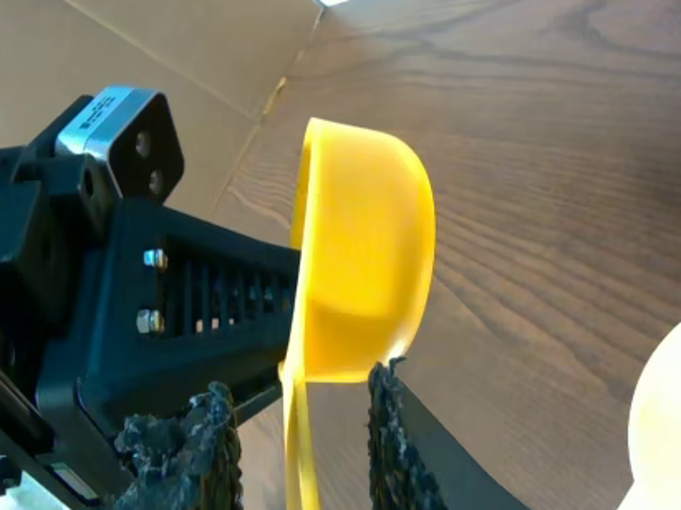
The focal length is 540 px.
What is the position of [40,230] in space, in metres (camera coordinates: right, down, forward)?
(-0.069, -0.005, 0.116)

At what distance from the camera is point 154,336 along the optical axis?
0.124 meters

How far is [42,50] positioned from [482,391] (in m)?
0.712

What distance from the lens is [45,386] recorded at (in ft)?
0.364

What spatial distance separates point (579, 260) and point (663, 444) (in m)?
0.156

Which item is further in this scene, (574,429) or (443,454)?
(574,429)

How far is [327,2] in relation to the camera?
0.867 meters

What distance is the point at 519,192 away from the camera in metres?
0.408

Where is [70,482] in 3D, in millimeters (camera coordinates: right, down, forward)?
(-72, 61, 139)

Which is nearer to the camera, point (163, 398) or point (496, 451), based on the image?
point (163, 398)

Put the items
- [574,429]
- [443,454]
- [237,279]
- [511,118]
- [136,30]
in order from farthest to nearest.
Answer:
[136,30], [511,118], [574,429], [237,279], [443,454]

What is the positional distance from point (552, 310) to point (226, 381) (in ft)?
0.886

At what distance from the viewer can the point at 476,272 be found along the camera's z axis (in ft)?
1.335

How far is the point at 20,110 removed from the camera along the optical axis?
704 millimetres

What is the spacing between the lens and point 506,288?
14.99 inches

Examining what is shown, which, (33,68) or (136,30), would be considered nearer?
(33,68)

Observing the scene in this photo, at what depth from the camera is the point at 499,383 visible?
356 millimetres

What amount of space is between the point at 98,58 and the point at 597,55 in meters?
0.642

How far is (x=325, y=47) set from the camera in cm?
80.4

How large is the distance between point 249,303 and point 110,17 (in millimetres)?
747

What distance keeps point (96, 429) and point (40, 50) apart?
755 mm

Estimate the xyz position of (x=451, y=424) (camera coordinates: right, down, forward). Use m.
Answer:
(0.072, 0.112, 0.369)

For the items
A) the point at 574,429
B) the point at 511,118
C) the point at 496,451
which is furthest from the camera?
the point at 511,118
